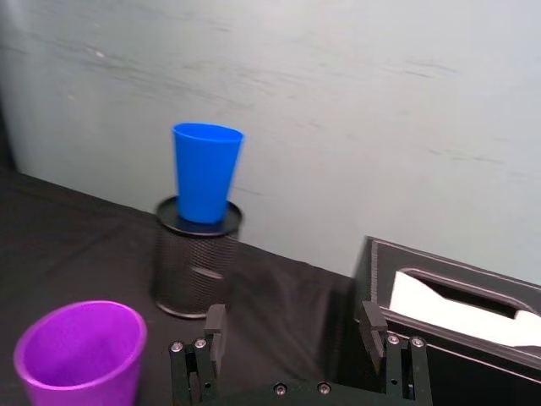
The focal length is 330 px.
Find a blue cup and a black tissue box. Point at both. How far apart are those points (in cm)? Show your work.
Blue cup: at (204, 173), depth ≈ 28.2 cm
Black tissue box: at (456, 314), depth ≈ 25.7 cm
Gap across the image ≈ 22.9 cm
Depth gap = 28.2 − 25.7 = 2.5 cm
Total distance = √(gap across the image² + depth gap²) = √(22.9² + 2.5²) = 23.0 cm
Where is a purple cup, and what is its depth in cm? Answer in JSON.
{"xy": [80, 356], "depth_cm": 21.5}
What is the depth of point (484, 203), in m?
0.651
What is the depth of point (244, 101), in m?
0.701
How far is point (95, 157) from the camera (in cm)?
85.4
